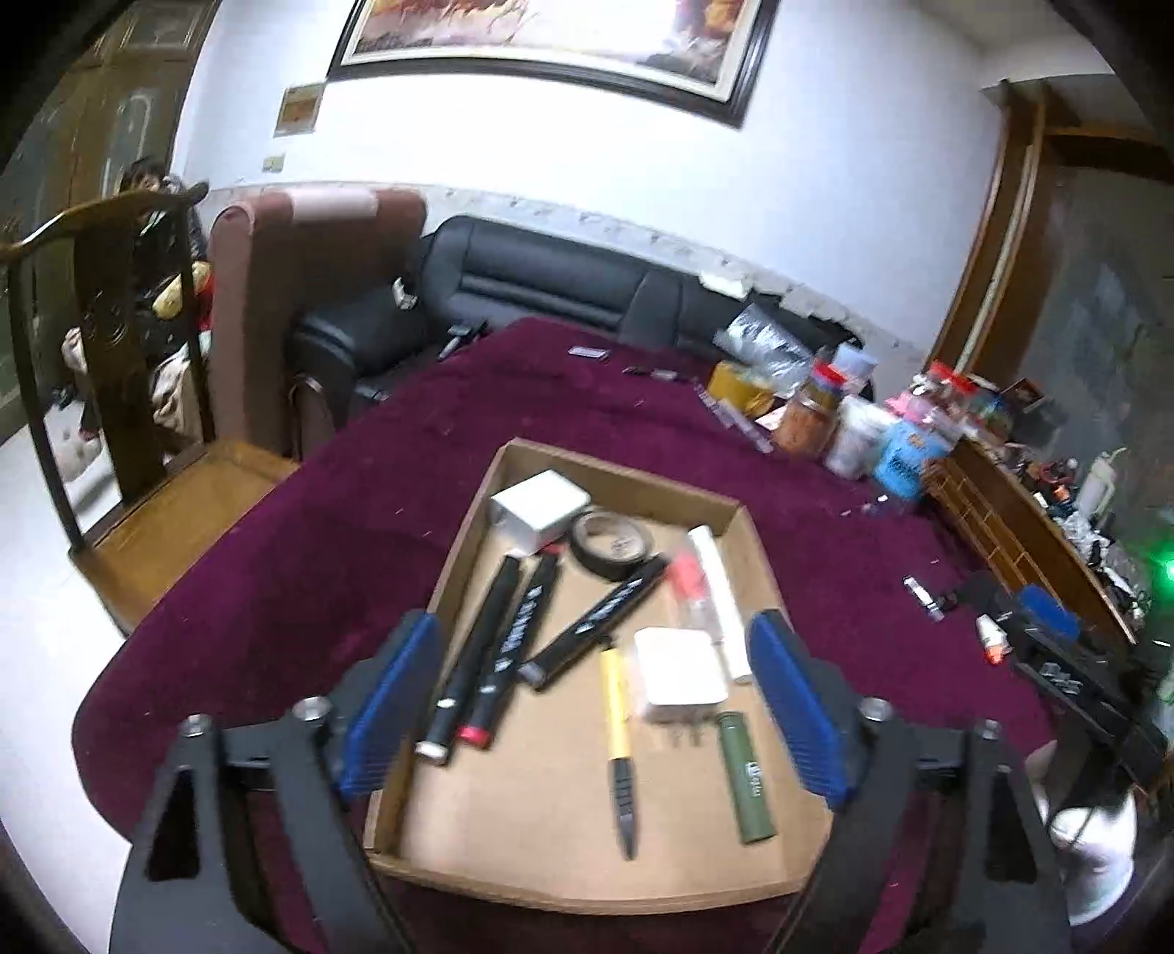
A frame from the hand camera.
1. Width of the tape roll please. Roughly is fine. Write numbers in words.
five centimetres
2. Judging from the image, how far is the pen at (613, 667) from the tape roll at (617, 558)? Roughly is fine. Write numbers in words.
eight centimetres
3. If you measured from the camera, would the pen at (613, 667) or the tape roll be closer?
the pen
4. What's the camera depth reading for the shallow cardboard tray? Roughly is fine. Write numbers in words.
sixteen centimetres
